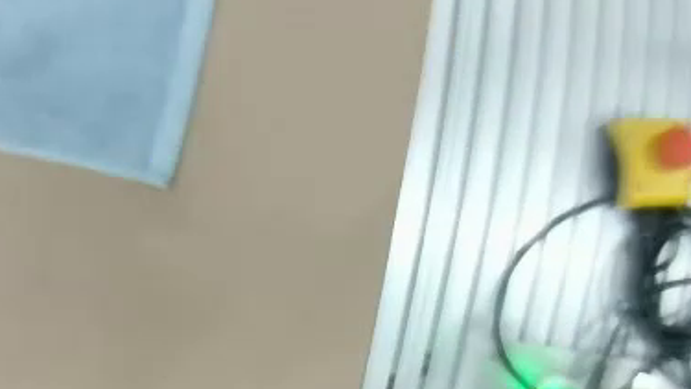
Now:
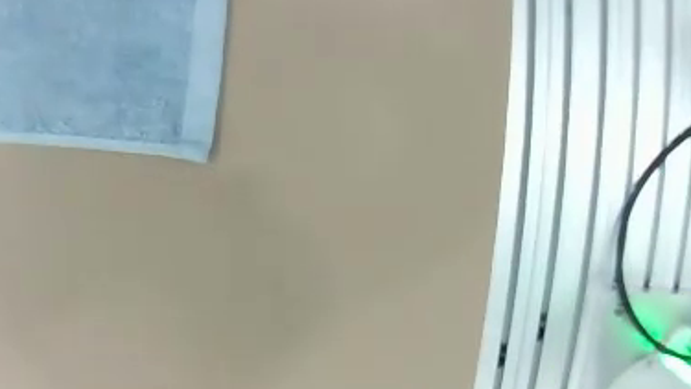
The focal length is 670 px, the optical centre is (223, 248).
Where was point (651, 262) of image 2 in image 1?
[527, 319]
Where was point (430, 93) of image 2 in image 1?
[344, 154]
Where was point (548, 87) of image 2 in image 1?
[449, 165]
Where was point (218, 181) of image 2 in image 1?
[171, 204]
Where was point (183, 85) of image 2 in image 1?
[154, 125]
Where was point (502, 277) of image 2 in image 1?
[395, 319]
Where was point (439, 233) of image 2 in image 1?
[340, 264]
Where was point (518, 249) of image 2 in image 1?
[411, 297]
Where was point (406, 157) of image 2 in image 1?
[320, 202]
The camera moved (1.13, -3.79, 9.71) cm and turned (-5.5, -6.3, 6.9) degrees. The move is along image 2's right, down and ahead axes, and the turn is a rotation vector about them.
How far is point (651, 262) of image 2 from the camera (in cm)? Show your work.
In image 1: (527, 319)
Lens distortion: too large to triangulate
Depth ≈ 46.7 cm
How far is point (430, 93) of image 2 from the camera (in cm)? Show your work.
In image 1: (344, 154)
Lens distortion: too large to triangulate
Depth ≈ 34.2 cm
